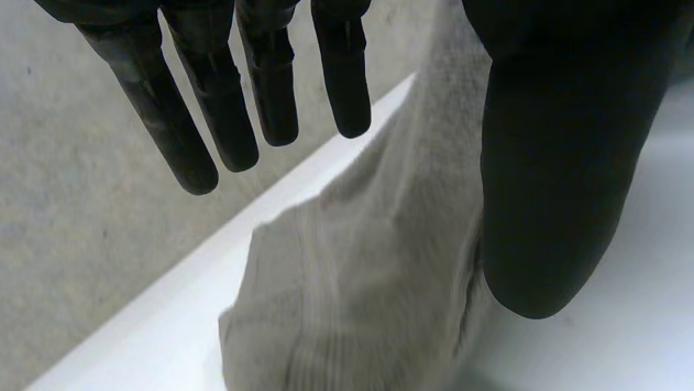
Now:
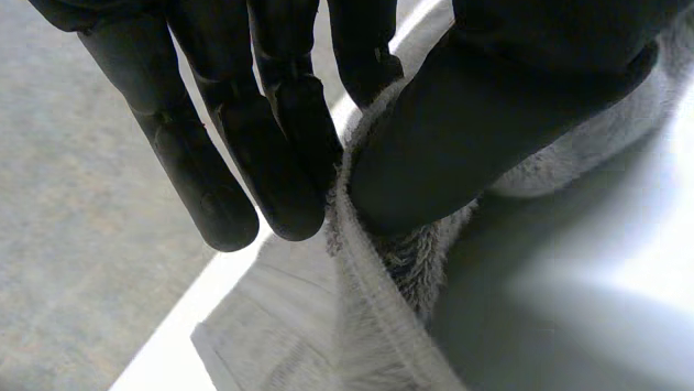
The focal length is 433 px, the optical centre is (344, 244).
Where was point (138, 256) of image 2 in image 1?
[41, 294]
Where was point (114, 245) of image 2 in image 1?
[18, 279]
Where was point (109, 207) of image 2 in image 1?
[21, 240]
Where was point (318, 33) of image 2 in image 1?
hidden
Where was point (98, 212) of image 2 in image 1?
[7, 243]
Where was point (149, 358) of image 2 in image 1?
out of view
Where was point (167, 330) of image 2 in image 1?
[54, 379]
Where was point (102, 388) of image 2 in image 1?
out of view
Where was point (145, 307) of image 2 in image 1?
[37, 349]
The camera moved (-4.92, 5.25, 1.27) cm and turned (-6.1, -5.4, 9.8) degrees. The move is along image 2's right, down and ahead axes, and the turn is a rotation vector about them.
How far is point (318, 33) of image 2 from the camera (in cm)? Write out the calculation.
Same point in image 1: hidden, so can't triangulate
Depth ≈ 69.1 cm
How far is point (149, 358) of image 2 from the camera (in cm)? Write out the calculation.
Same point in image 1: out of view, so can't triangulate
Depth ≈ 58.8 cm
